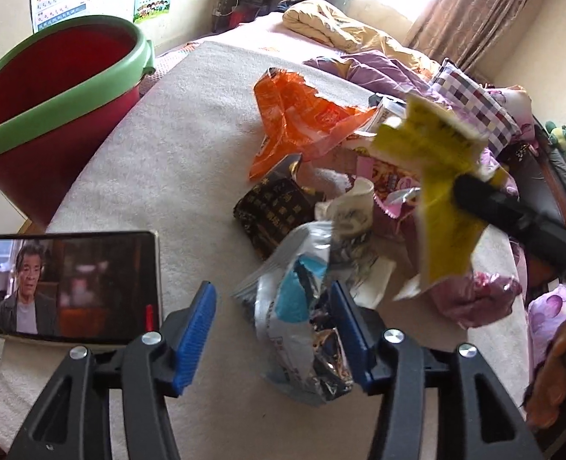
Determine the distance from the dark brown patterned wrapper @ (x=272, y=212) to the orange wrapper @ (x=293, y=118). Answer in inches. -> roughly 3.6 inches
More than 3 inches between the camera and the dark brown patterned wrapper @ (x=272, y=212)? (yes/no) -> yes
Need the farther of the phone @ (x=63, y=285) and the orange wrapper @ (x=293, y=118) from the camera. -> the orange wrapper
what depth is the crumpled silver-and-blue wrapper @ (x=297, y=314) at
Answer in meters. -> roughly 0.110 meters
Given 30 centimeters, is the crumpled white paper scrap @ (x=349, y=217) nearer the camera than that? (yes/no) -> yes
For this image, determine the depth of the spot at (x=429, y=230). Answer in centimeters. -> roughly 11.1 centimeters
